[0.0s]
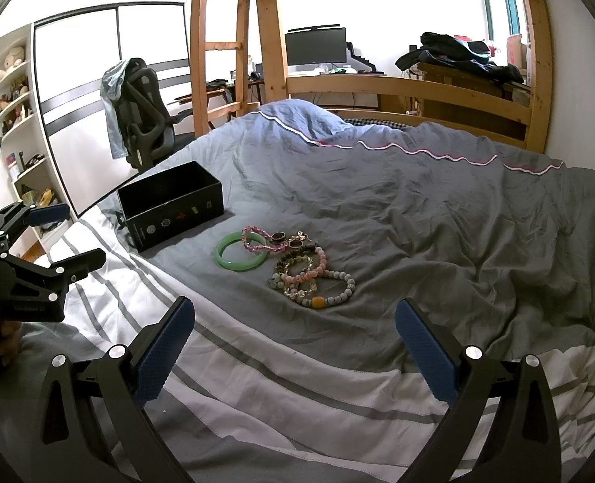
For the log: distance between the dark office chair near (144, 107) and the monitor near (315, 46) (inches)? 54.0 in
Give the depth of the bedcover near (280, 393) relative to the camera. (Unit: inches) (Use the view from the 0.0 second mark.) 7.2 in
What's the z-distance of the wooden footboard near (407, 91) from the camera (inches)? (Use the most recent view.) 27.5 in
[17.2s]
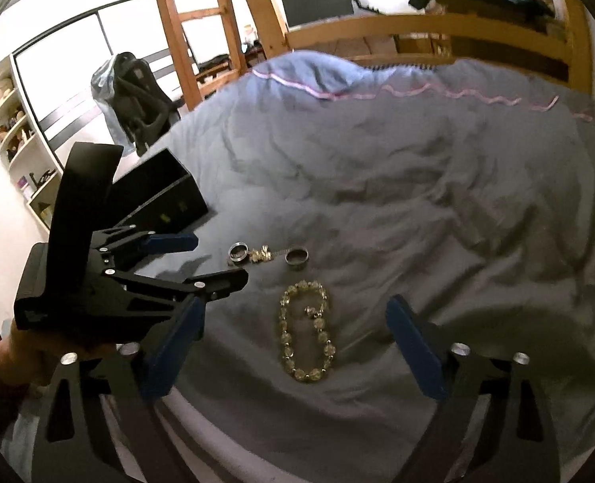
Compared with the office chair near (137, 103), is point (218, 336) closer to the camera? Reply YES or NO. YES
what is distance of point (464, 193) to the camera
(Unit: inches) 6.9 in
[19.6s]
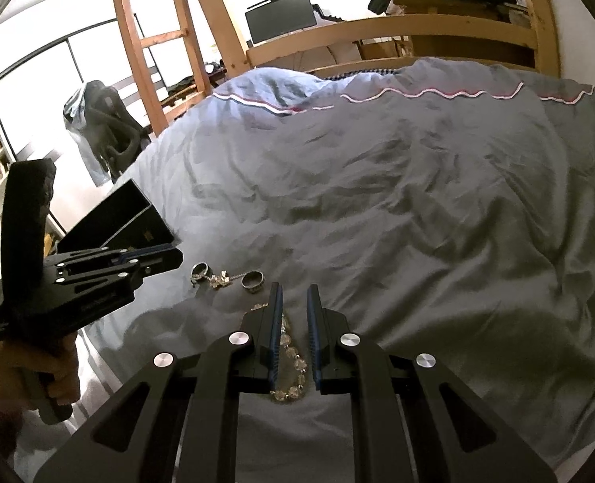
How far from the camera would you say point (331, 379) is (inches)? 2.6 in
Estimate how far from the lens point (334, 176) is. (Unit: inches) 9.8 in
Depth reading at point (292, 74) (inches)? 19.1 in
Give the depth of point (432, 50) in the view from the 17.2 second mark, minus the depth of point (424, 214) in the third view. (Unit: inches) 38.9 in
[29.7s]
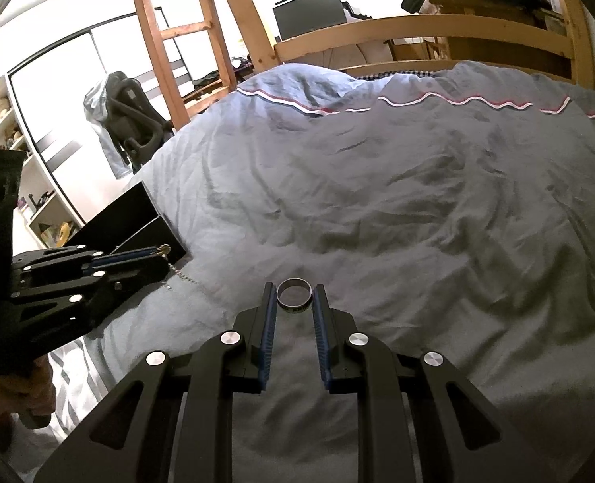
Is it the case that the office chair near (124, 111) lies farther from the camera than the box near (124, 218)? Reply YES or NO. YES
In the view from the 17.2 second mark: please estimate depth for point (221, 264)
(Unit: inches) 8.9 in
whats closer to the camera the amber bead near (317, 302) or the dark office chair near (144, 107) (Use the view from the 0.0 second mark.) the amber bead
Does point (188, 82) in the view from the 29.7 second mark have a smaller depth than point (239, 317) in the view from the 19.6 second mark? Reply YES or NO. NO
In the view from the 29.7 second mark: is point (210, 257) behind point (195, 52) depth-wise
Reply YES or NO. NO
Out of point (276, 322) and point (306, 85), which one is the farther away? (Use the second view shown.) point (306, 85)
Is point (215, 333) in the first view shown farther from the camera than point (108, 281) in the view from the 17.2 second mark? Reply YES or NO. YES
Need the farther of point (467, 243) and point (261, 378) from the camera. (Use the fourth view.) point (467, 243)
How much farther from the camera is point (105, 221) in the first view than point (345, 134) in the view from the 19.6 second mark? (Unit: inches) 2.2 in
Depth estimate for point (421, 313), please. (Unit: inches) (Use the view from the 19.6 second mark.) 5.2 in
